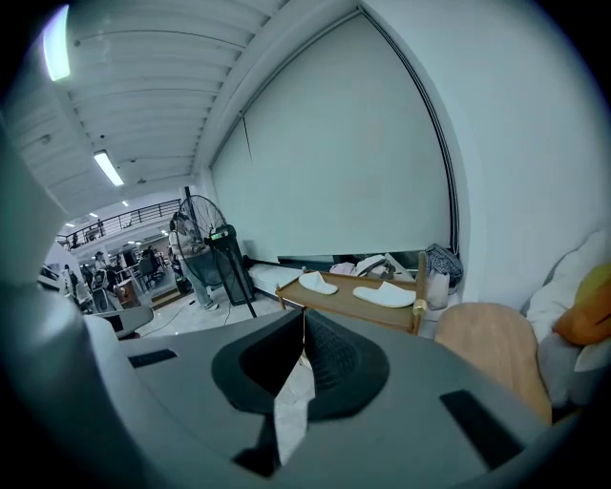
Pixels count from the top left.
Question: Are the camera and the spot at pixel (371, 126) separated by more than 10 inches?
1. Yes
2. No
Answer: 1

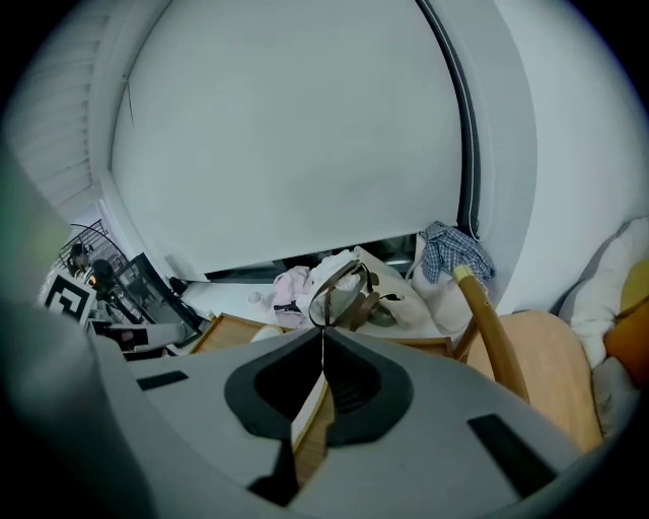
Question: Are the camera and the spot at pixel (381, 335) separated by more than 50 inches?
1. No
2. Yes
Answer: 1

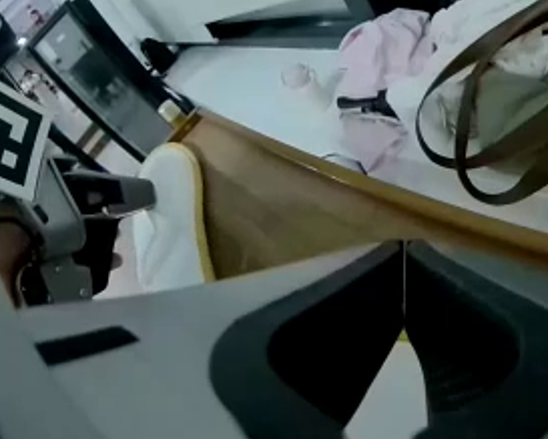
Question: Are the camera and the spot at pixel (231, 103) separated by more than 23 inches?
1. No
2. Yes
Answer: 2

